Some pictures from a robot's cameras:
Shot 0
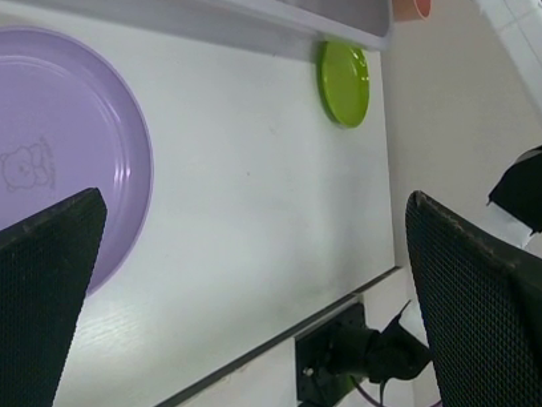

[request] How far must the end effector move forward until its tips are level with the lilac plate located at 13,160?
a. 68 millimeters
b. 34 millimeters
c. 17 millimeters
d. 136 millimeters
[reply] d.
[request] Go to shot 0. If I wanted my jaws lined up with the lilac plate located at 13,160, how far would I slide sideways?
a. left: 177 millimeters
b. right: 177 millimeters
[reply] a.
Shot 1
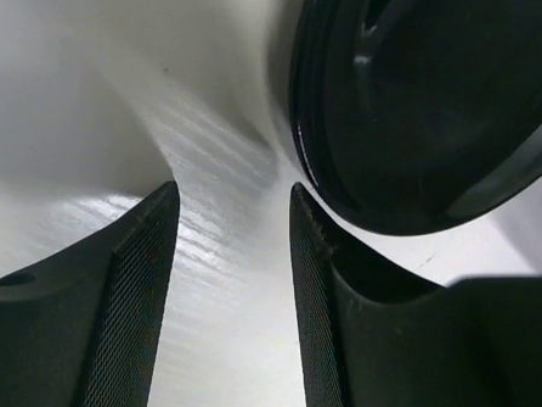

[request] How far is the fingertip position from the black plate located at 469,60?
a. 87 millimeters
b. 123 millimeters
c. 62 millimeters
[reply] a.
